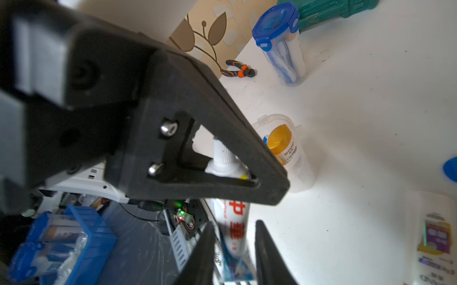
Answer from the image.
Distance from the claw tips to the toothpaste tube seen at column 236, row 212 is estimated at one centimetre.
